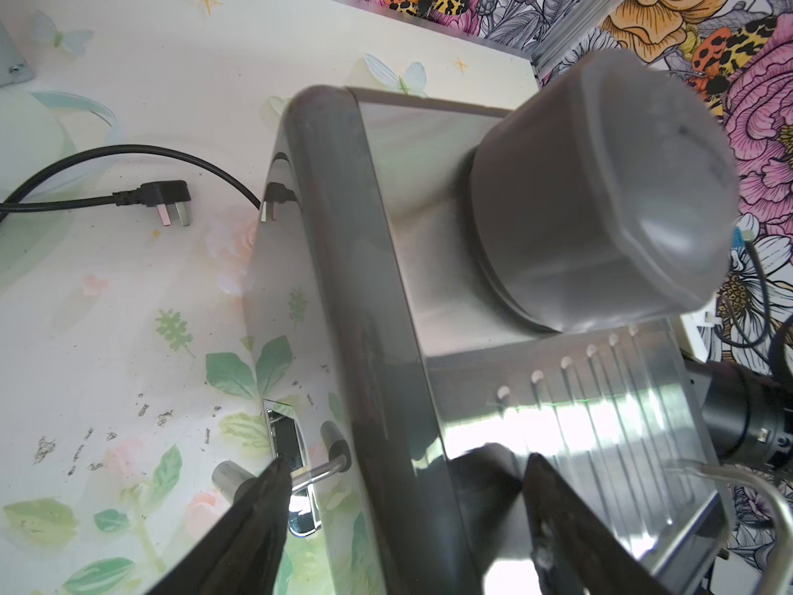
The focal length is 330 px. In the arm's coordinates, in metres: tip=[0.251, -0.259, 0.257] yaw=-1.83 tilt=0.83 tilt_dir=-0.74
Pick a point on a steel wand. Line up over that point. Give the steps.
Steel wand: pixel (302, 479)
Where the gripper would land: (411, 477)
Gap right in the picture ≈ -0.020 m
Gap up in the picture ≈ -0.010 m
Picture right, in the arm's axes = (cos(yaw), sin(yaw)) = (cos(-1.83), sin(-1.83)) = (-0.256, -0.967)
Picture up, in the arm's axes = (-sin(yaw), cos(yaw)) = (0.967, -0.256)
Move = gap right × picture right + gap up × picture up = -0.020 × (-0.256, -0.967) + (-0.010) × (0.967, -0.256) = (-0.005, 0.022) m
New position = tip + move = (0.251, -0.259) + (-0.005, 0.022) = (0.246, -0.237) m
Distance to move = √((-0.005)² + 0.022²) = 0.023 m
Already lined up (within 0.02 m)? 0.023 ≥ 0.02, so no
